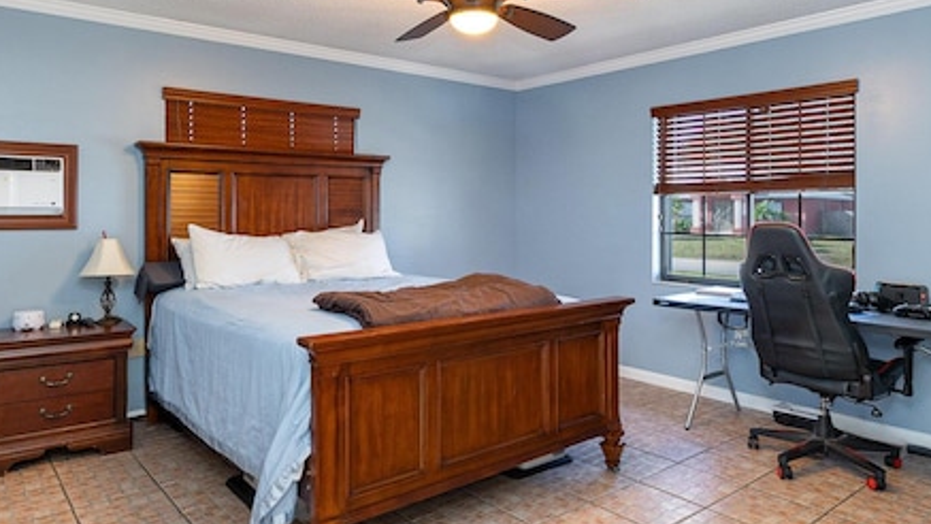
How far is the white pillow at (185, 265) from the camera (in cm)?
399.5
